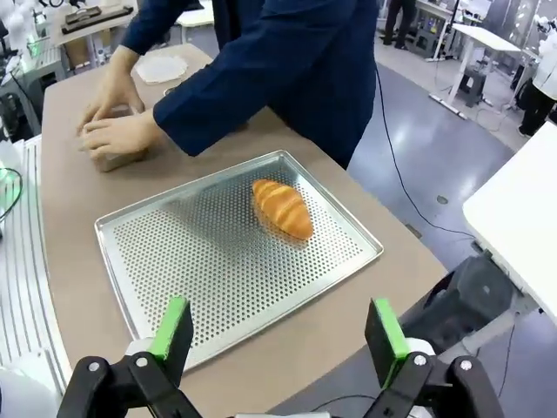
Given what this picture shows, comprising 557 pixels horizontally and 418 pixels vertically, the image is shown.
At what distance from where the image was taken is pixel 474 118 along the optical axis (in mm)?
2848

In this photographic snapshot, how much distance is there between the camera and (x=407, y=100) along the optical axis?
2.827 m

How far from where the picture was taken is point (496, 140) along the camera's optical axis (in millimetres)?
2617

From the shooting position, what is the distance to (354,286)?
1.545 feet

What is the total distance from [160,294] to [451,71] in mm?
4839

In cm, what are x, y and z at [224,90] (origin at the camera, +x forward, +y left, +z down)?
(45.7, 8.5, -19.4)

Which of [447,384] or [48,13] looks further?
[48,13]

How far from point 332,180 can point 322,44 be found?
0.881ft

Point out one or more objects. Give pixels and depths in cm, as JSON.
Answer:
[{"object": "croissant", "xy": [283, 208], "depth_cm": 50.6}, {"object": "tray", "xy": [175, 262], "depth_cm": 47.2}]

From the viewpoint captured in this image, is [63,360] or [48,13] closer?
[63,360]

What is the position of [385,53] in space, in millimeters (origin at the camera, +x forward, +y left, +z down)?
(3800, -1475, -2237)

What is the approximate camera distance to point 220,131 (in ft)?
1.661

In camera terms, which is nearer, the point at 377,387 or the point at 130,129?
the point at 130,129

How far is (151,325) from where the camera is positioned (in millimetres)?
401

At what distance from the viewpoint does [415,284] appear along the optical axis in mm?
480

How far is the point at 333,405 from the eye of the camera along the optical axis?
1.094 metres

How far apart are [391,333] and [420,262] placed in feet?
1.497

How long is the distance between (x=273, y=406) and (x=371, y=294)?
0.222 meters
